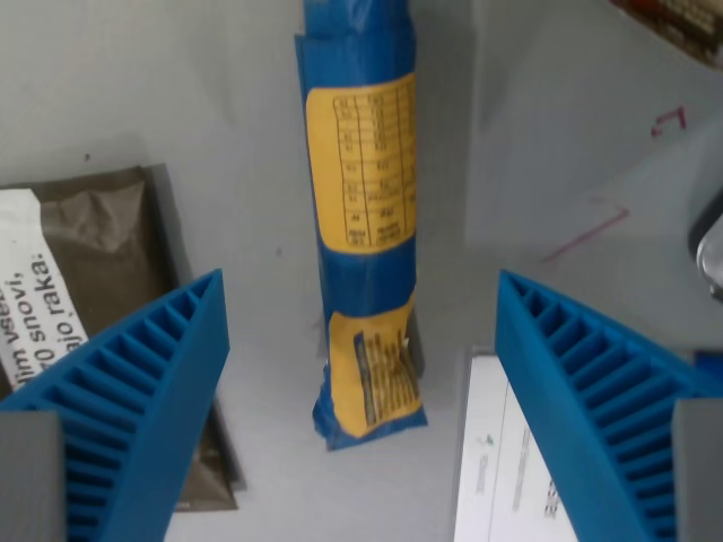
Measured from the camera, the point at (x=348, y=253) is 20.9 cm away.
From where the picture was taken, the point at (x=634, y=316) is about 25.1 cm away.
The distance between the lens and the point at (x=252, y=358) is 26.2 cm.
The distance separating the point at (x=654, y=316) and the point at (x=159, y=102) is roughly 18.8 cm.
The distance of the point at (x=252, y=358) from the point at (x=634, y=316) is about 14.3 cm.
The depth of the point at (x=505, y=235) is 24.0 cm.
